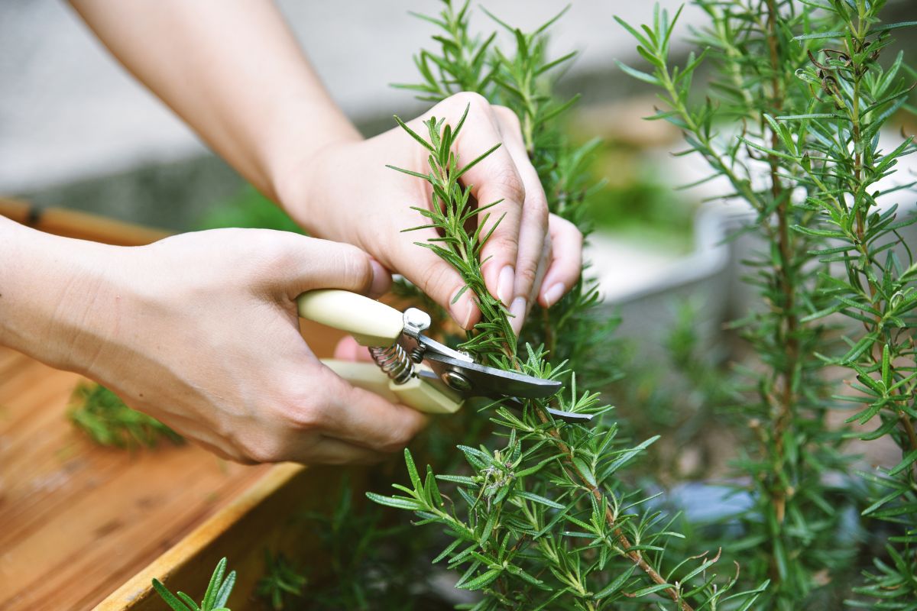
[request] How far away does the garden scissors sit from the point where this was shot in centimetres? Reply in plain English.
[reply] The z-distance from the camera to the garden scissors is 59.4 cm.
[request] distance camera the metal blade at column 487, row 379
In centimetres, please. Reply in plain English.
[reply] The metal blade at column 487, row 379 lies at roughly 53.9 cm from the camera.
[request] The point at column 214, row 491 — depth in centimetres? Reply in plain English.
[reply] From the lens, the point at column 214, row 491 is about 73.0 cm away.
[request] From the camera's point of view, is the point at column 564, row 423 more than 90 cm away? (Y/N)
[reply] N
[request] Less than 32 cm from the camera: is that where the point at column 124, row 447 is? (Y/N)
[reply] N
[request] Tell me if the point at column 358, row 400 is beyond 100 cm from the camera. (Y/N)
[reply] N
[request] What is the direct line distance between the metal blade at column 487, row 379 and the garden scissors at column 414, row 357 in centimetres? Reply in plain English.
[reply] In the real scene, the metal blade at column 487, row 379 and the garden scissors at column 414, row 357 are separated by 6.7 cm, point to point.
